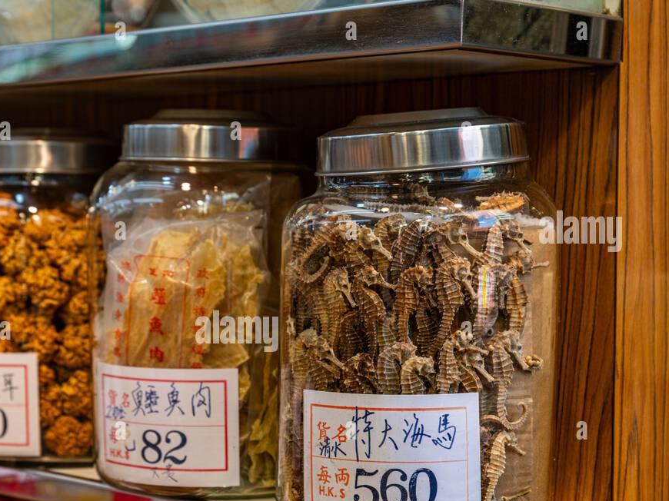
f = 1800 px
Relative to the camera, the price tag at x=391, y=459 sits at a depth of 1150 millimeters.
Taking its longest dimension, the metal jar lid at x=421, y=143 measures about 134 millimeters.
